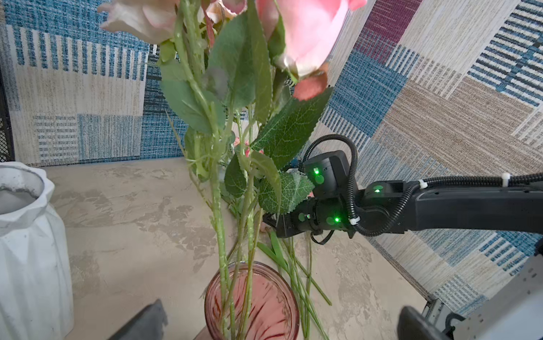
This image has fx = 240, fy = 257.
I'm checking: point (407,251) further than 2 metres from the camera? Yes or no?
Answer:
no
What distance separates point (475,246) from the camera? A rough figure will do.
Answer:
0.62 metres
Please tell me the depth of point (370,75) as seen from the camera. A rough figure will do.
Answer:
0.78 metres
distance from camera to point (294,29)? A rough figure will do.
Answer:
0.11 metres
what is distance of point (462,59) to the camera
A rough figure will do.
Answer:
0.60 metres
